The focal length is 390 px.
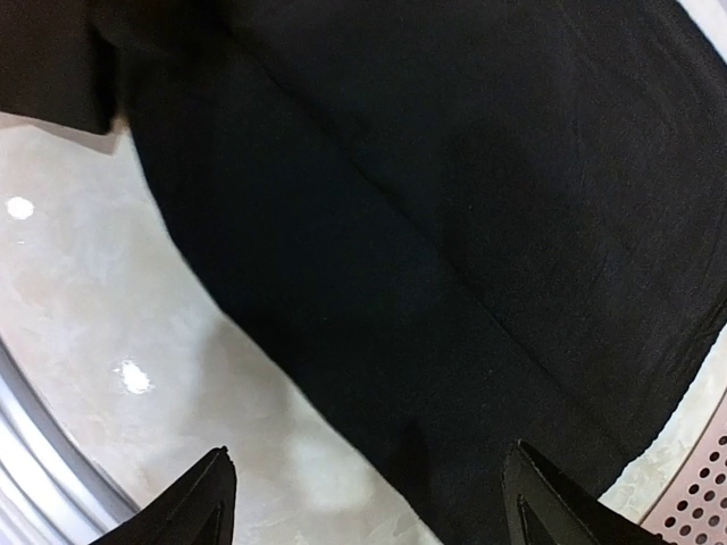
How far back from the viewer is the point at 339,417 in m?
0.158

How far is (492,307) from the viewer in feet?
0.543

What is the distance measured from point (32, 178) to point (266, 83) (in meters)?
0.125

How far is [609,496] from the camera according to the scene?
0.187 meters

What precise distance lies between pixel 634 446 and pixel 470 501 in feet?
0.370

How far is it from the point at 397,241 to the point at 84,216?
0.462 feet

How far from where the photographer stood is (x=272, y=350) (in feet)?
0.508

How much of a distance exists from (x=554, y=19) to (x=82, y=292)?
29.4cm

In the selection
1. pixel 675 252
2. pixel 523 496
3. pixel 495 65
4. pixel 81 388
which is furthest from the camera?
pixel 675 252

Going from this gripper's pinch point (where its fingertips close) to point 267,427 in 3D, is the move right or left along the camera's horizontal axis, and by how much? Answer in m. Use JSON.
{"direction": "left", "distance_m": 0.043}

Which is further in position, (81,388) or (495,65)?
(495,65)

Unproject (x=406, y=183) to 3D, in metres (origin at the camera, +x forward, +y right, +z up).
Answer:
(0.160, 0.017, 0.037)

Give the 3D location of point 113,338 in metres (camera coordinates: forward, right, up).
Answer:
(0.143, -0.110, -0.030)

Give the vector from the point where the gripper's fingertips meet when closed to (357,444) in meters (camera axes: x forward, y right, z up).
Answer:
(0.066, -0.005, -0.024)

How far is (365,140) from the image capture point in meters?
0.157

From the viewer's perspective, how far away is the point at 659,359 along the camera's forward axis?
0.183 meters

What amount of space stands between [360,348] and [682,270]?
211 mm

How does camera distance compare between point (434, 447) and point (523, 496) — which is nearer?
point (523, 496)

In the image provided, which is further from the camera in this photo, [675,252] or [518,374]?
[675,252]

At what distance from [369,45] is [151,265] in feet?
0.450

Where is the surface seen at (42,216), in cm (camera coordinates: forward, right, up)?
(13.7, -15.1, 2.6)

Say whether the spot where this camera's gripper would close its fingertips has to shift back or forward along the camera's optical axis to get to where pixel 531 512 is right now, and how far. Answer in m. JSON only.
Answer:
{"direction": "back", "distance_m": 0.018}

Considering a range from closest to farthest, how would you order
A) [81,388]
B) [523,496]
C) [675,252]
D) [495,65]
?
[523,496] → [81,388] → [495,65] → [675,252]

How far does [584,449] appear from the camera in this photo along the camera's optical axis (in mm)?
171

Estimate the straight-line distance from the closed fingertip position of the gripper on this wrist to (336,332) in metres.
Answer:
0.071

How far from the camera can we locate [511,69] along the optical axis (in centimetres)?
17.3

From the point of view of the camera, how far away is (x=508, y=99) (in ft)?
0.560
